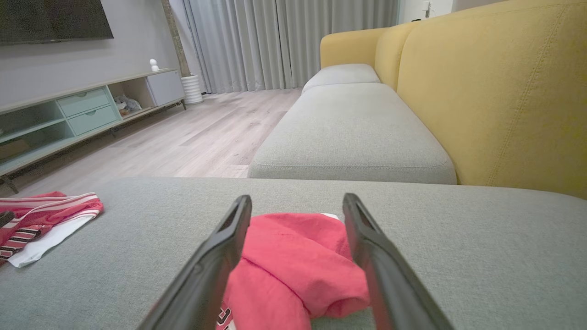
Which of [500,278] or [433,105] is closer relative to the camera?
[500,278]

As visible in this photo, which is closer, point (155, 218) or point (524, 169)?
point (155, 218)

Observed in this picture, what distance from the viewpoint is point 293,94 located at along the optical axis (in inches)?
124.63

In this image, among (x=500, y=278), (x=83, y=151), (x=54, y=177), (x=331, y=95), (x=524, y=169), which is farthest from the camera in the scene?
(x=83, y=151)

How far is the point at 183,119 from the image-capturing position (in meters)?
2.56

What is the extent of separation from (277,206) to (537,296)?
330 millimetres

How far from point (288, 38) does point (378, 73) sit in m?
1.89

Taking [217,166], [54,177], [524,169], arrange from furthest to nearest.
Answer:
[54,177] > [217,166] > [524,169]

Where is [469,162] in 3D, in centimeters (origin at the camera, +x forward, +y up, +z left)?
(54.1, 5.1, -42.6)

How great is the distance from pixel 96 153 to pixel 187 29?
2.58m

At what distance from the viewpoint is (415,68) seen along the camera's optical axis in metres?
1.01

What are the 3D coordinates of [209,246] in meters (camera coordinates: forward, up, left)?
(0.078, -0.022, 0.029)

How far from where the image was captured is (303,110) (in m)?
0.96

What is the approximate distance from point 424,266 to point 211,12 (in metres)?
4.23

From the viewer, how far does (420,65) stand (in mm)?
946

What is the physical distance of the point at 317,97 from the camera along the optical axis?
3.760 ft

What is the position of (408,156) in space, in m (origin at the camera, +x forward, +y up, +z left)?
(0.569, 0.069, -0.288)

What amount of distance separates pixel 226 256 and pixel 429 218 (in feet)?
1.09

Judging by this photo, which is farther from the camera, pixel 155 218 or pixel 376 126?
pixel 376 126

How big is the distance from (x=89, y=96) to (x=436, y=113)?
2.49 metres

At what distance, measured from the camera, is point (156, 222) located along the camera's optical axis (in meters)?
0.38

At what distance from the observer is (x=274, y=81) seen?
3633mm

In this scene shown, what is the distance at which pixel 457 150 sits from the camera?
58.8 cm
